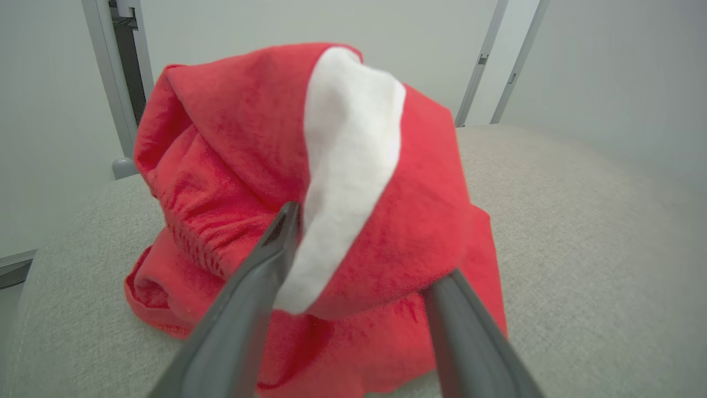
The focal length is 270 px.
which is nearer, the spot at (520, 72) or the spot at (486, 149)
The spot at (486, 149)

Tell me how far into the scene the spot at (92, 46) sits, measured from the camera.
16.3 inches

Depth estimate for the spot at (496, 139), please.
20.3 inches

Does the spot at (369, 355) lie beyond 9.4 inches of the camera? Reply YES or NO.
NO

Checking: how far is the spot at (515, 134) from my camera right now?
22.5 inches

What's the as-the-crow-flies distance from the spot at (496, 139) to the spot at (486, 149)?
3.4 inches

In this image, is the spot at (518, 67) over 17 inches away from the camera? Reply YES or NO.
YES

